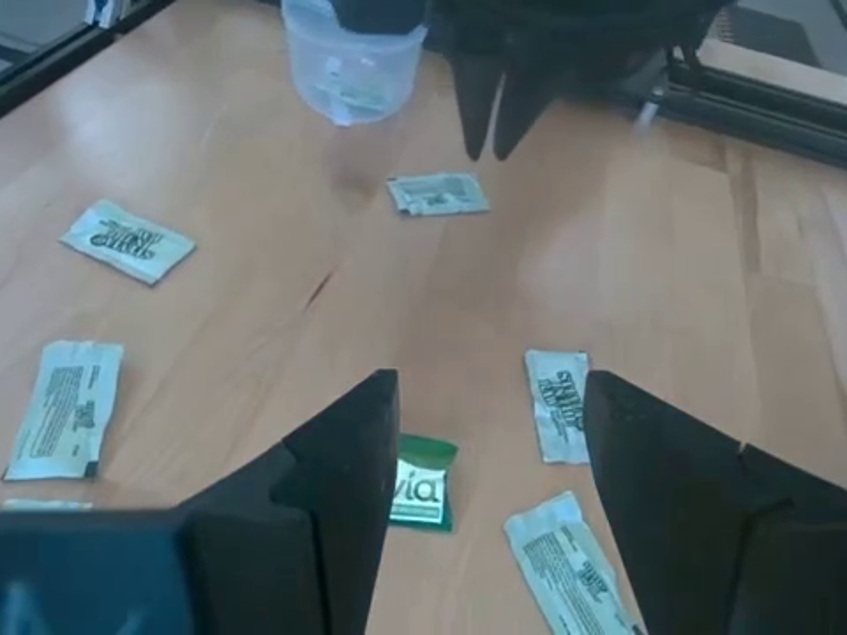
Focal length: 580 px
To approach the white packet at x=59, y=441, should a gripper at the image's centre head right or left in the picture?
left
If I put my fingers on the right side of the green packet at x=420, y=508, from the camera's view, are they between the green packet at x=420, y=508 and the white packet at x=59, y=441?
no
